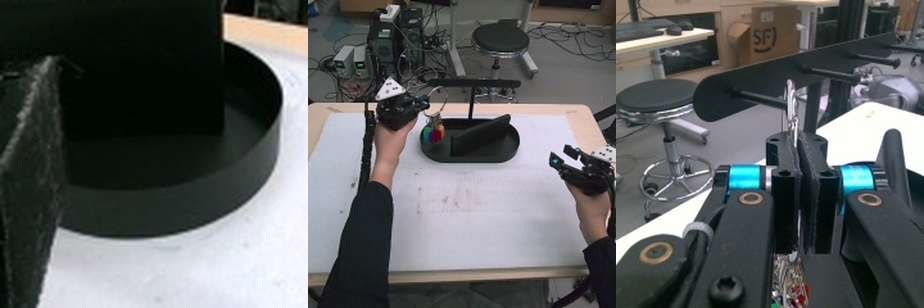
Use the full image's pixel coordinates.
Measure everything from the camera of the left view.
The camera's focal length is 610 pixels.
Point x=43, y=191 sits 9.9 cm from the camera.
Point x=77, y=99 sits 32.9 cm from the camera.
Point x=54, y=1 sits 29.1 cm from the camera.
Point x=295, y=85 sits 38.0 cm from the camera.
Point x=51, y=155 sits 10.6 cm from the camera.
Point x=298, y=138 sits 33.6 cm from the camera.
